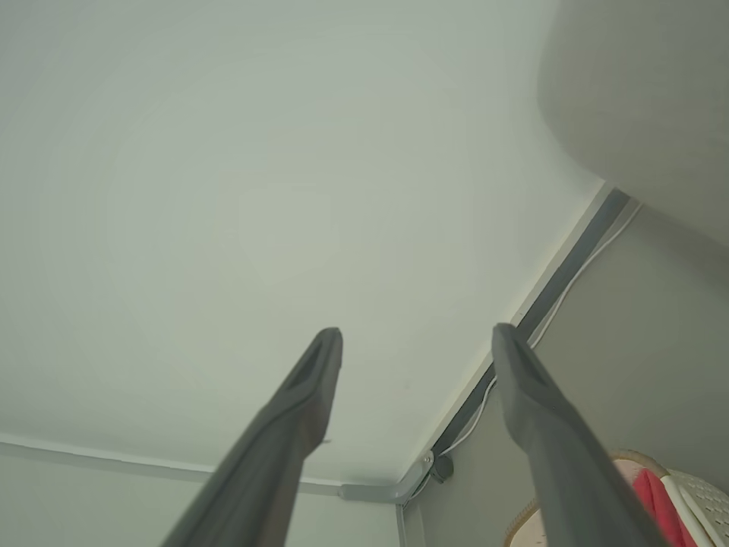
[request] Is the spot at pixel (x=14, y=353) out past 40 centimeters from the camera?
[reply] yep
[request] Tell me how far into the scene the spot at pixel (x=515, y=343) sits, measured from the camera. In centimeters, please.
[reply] 9
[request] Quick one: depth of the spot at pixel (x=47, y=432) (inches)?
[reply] 33
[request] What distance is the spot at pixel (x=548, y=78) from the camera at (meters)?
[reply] 0.38
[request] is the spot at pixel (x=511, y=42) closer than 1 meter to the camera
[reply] yep
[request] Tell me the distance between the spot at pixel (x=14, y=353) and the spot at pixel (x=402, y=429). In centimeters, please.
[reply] 80
